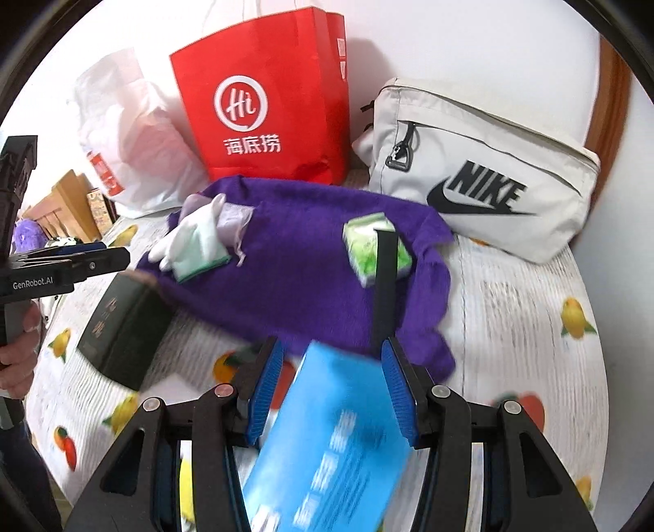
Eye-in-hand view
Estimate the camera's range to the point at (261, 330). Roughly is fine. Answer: 20 cm.
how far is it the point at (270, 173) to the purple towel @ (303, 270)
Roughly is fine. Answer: 17 cm.
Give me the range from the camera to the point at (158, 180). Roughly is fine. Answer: 32 cm.
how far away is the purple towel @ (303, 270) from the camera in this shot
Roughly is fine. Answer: 27 cm.
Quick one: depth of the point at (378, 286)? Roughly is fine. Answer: 23 cm.
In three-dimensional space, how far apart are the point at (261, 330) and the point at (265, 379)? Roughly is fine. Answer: 12 cm.
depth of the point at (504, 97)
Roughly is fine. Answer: 20 cm.
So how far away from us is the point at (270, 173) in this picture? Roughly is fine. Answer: 34 cm.
